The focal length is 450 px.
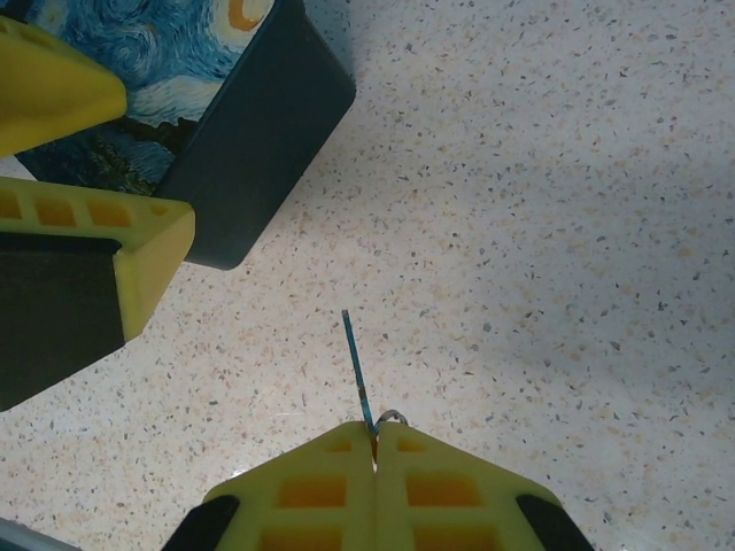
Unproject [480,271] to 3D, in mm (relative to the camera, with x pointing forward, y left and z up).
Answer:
(200, -50, 4)

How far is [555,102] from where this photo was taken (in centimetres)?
19.8

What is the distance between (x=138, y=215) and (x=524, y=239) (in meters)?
0.15

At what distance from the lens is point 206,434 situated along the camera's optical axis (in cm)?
24.0

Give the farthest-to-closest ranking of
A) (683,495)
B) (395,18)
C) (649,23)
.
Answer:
(395,18)
(649,23)
(683,495)

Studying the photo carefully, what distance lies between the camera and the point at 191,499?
238 mm

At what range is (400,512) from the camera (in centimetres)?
6.0

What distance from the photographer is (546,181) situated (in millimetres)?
195

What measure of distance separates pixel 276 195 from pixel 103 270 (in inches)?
5.27

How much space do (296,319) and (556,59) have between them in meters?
0.17

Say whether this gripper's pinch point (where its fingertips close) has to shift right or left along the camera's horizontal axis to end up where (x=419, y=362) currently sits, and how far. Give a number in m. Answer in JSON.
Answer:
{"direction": "right", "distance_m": 0.022}

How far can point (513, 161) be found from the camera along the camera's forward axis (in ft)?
0.66

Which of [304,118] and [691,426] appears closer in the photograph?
[691,426]

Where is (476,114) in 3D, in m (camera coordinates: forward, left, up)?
(0.209, -0.050, 0.078)

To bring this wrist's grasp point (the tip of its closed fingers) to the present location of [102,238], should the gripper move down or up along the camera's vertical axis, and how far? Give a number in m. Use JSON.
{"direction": "up", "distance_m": 0.044}

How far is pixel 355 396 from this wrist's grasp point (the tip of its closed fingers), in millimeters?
122

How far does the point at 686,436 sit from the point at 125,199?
206 millimetres

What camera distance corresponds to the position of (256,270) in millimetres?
241

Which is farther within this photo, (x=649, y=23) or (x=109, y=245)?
(x=649, y=23)

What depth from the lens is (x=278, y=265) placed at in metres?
0.24

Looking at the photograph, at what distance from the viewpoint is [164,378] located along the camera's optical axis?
0.25m

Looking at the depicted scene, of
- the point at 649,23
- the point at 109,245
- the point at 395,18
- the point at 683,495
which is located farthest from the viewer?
the point at 395,18

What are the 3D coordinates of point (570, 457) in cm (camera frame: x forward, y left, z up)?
(17.9, -8.1, -7.1)

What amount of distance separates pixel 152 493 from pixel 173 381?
0.06m

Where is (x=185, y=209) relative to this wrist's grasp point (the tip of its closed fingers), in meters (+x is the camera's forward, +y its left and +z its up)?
(0.039, 0.055, 0.055)

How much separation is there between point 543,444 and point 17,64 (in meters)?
0.24
